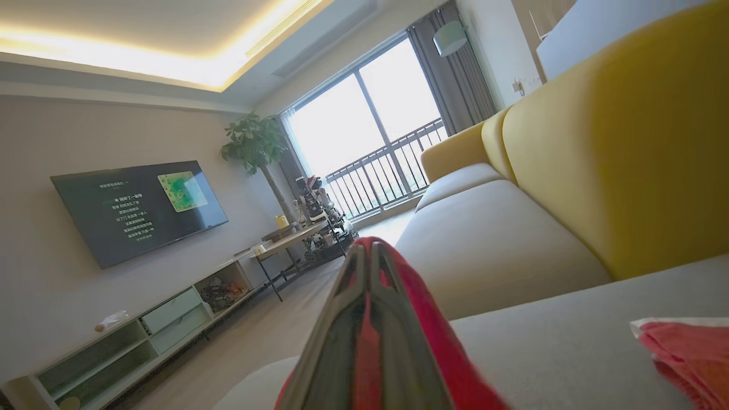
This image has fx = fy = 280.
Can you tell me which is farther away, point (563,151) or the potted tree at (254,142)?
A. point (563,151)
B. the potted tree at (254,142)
B
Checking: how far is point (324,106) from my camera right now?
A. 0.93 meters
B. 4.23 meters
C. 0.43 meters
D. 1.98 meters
B
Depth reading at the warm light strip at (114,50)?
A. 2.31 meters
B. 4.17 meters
A
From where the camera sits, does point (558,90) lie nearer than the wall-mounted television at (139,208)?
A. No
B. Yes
B
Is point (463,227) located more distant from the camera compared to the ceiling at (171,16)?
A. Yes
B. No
B
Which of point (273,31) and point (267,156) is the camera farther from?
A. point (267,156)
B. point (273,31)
A
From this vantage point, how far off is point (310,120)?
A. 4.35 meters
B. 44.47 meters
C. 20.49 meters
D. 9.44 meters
A
